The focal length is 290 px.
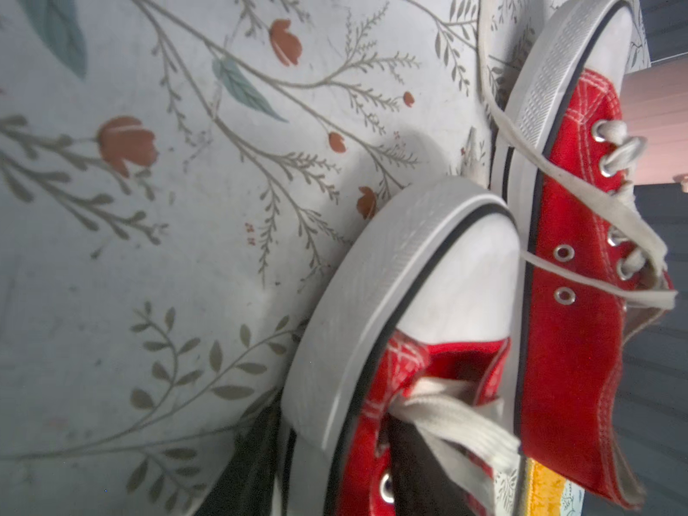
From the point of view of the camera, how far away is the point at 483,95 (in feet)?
0.517

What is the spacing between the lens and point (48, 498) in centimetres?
6.1

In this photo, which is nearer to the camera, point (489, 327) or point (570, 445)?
point (489, 327)

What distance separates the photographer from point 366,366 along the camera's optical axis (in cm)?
7.7

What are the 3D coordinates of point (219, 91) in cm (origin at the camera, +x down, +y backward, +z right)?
(-4.2, -7.6, -3.4)

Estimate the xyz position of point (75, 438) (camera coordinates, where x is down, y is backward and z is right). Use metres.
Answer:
(0.039, -0.063, -0.062)

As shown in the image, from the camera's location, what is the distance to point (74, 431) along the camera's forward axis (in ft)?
0.206

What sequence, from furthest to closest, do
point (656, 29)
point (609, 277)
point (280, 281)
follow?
point (656, 29) > point (609, 277) > point (280, 281)

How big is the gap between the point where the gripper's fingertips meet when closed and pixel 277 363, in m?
0.025

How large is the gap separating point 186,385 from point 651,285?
201mm

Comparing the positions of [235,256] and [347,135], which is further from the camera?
[347,135]

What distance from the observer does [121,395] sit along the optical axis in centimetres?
6.8

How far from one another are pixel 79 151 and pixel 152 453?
0.071 meters

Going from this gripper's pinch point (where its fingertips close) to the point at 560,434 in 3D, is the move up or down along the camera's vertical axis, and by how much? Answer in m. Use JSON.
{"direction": "down", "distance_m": 0.036}

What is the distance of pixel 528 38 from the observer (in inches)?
7.51

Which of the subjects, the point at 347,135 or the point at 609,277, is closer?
the point at 347,135

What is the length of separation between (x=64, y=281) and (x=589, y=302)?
19.9cm

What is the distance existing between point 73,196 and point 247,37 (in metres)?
0.058

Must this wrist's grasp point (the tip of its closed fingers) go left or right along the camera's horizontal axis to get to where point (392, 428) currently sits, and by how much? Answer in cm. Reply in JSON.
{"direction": "right", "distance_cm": 1.9}

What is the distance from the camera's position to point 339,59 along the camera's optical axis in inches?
3.92

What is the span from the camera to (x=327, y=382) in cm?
7.8

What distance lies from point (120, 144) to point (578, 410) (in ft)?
0.693

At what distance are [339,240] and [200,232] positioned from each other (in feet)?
0.158

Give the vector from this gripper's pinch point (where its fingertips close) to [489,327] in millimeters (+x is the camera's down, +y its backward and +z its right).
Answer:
(-27, -14, 58)

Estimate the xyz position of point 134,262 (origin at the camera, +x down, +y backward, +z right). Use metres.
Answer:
(0.001, -0.067, -0.051)

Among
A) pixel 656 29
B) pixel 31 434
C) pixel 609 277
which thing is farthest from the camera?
pixel 656 29

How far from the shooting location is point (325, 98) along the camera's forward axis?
3.83 inches
